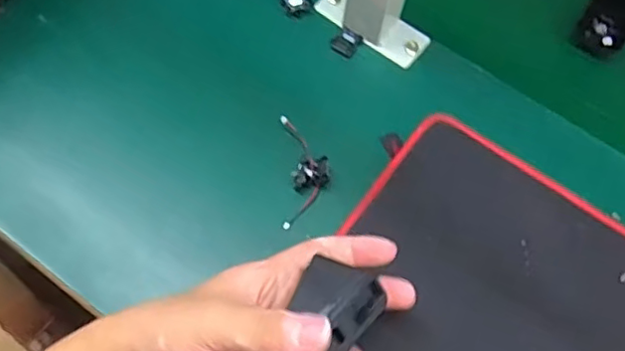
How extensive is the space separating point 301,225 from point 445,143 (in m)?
0.133

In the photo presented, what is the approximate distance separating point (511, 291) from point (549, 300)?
27mm

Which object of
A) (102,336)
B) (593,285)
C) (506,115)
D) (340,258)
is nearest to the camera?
(102,336)

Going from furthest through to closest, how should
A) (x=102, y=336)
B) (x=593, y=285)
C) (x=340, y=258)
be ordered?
(x=593, y=285)
(x=340, y=258)
(x=102, y=336)

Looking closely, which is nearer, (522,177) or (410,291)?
(410,291)

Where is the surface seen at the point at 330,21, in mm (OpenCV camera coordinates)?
(15, -133, 530)

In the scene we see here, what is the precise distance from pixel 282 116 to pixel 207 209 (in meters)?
0.093

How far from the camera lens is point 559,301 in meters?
0.449

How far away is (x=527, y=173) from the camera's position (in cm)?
47.8

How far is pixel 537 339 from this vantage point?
0.443m

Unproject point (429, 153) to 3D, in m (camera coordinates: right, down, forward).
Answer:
(0.093, -0.017, 0.489)

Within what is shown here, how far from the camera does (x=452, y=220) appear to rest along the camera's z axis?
1.560 ft

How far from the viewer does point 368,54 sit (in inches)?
20.42

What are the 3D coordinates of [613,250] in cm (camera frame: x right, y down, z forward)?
(22.2, 5.5, 45.6)

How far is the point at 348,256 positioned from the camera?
384mm

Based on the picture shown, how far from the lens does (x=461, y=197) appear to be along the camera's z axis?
1.574 ft

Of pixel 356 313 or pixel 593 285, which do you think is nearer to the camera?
pixel 356 313

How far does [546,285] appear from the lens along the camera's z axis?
45.3 cm

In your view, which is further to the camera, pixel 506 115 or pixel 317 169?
pixel 506 115

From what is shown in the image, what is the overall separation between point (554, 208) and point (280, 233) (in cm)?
20.9

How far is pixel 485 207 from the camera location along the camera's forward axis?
476 mm

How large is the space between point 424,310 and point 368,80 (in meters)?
0.191

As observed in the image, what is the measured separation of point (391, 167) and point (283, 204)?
0.295 ft
